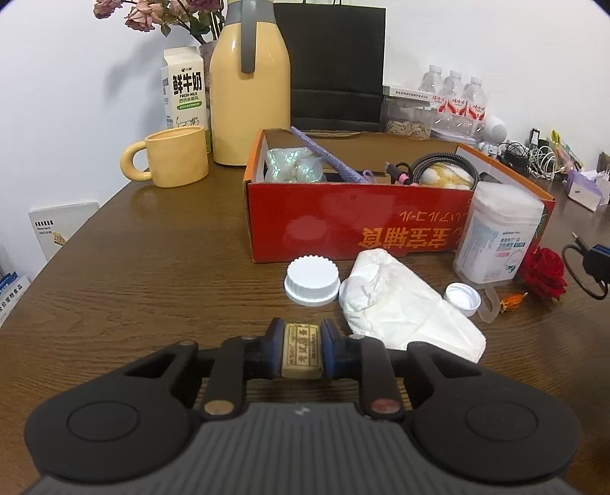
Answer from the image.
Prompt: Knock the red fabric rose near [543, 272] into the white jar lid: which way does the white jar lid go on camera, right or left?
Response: Left.

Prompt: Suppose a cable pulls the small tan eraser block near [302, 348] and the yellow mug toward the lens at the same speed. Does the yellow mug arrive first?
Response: No.

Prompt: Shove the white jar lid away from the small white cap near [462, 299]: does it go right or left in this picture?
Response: Left.

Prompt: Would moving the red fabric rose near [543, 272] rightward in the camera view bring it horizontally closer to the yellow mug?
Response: No.

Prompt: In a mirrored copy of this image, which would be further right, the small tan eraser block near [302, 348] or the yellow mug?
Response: The yellow mug.

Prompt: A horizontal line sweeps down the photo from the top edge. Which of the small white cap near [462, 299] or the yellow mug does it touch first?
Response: The yellow mug.

